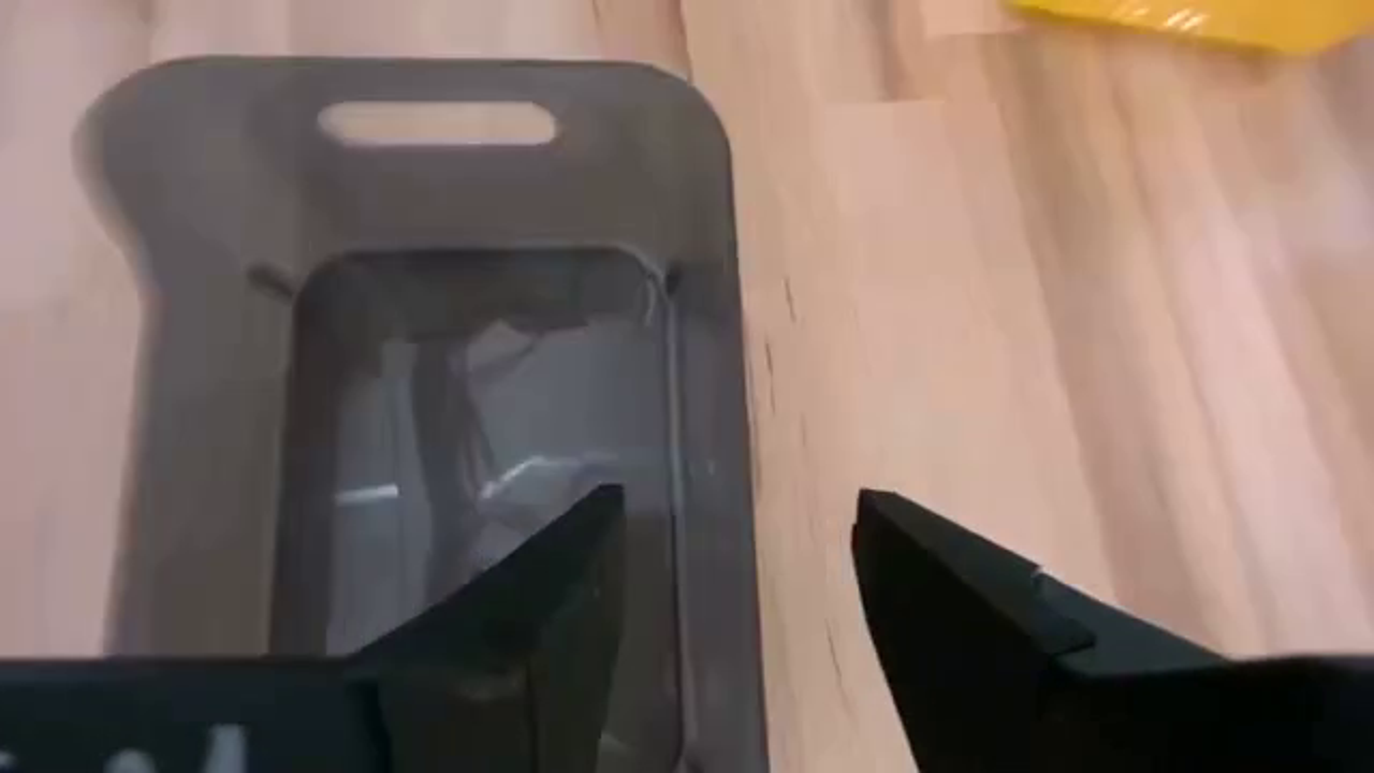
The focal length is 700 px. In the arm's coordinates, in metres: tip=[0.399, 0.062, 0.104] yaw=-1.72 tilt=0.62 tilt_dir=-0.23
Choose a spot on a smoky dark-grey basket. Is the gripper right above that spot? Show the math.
Smoky dark-grey basket: pixel (432, 366)
Going straight down, the gripper lands at: (700, 542)
Error right in the image ≈ -0.088 m
Error up in the image ≈ 0.056 m
Image right, in the arm's axes = (cos(yaw), sin(yaw)) = (cos(-1.72), sin(-1.72)) = (-0.149, -0.989)
Image up, in the arm's axes = (-sin(yaw), cos(yaw)) = (0.989, -0.149)
Move = error right · image right + error up · image up = -0.088 · (-0.149, -0.989) + 0.056 · (0.989, -0.149) = (0.068, 0.079) m
New position = tip + move = (0.399, 0.062) + (0.068, 0.079) = (0.467, 0.141) m
Length of the move = √(0.068² + 0.079²) = 0.104 m
Lined up (within 0.02 m)? 0.104 ≥ 0.02, so no
